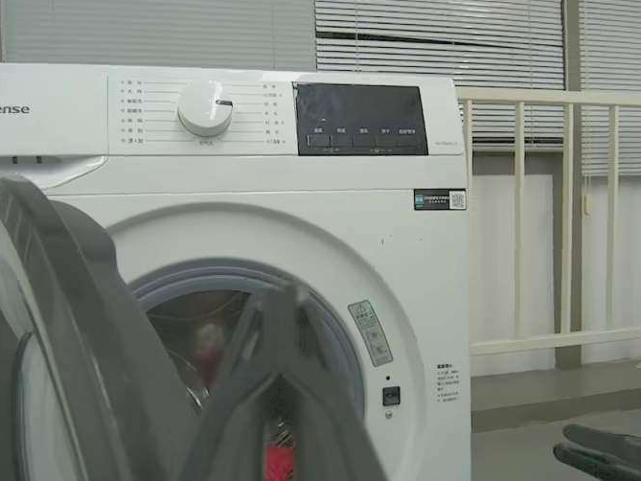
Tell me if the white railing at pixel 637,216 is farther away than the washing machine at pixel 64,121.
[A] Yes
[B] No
A

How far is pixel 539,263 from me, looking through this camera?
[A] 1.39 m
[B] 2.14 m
A

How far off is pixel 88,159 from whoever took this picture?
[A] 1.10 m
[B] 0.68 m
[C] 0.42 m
C

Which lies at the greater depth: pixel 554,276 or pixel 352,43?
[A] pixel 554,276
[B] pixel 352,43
A

